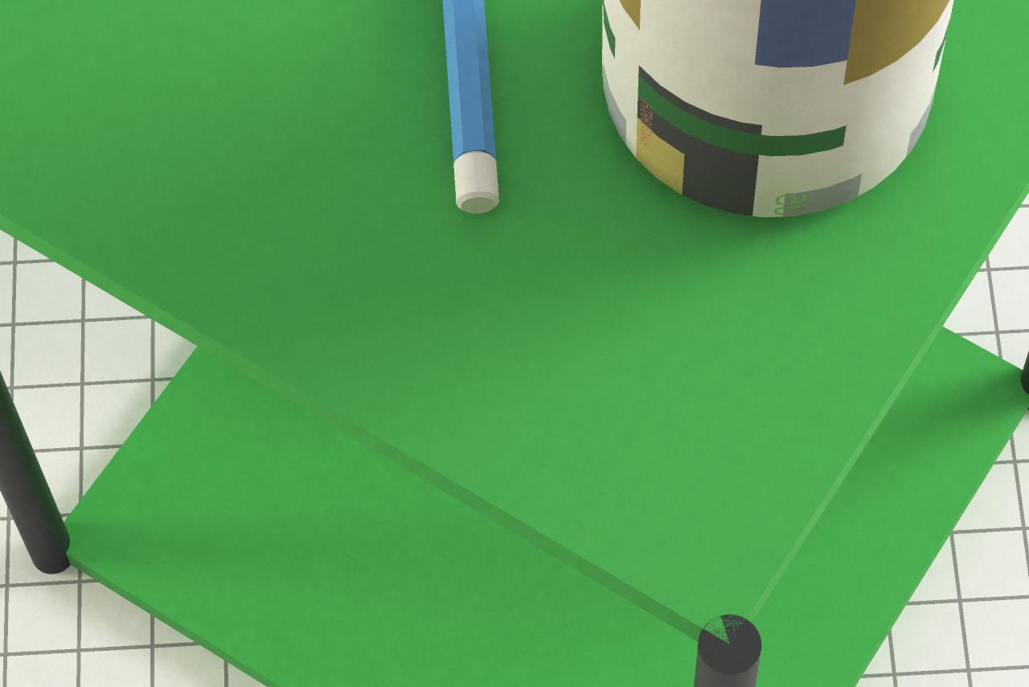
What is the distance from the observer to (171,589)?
94.7 centimetres

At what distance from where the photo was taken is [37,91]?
2.374 feet

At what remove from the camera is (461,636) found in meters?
0.94

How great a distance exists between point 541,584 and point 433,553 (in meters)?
0.04

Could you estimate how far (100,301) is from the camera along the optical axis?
1004 mm

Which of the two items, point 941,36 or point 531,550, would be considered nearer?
point 941,36

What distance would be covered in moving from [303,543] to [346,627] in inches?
1.27

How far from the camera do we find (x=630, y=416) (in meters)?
0.68

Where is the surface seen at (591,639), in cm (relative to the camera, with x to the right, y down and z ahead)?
(2.4, 9.3, 93.7)

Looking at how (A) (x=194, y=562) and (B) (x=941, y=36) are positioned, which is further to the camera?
(A) (x=194, y=562)

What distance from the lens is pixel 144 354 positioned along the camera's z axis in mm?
995

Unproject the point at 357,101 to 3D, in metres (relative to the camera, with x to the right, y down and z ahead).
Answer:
(-0.038, -0.059, 0.720)

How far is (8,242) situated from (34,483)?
0.459 ft

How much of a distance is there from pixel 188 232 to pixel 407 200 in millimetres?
53

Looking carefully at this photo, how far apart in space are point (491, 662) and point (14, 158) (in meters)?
0.29

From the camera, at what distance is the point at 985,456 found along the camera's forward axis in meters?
0.96

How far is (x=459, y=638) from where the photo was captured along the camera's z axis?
0.94 meters

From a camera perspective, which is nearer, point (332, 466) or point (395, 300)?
point (395, 300)

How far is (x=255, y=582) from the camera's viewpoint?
3.109 feet

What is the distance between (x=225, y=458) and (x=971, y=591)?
24.5 centimetres

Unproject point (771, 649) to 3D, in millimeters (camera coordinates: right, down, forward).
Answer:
(81, 96, 934)
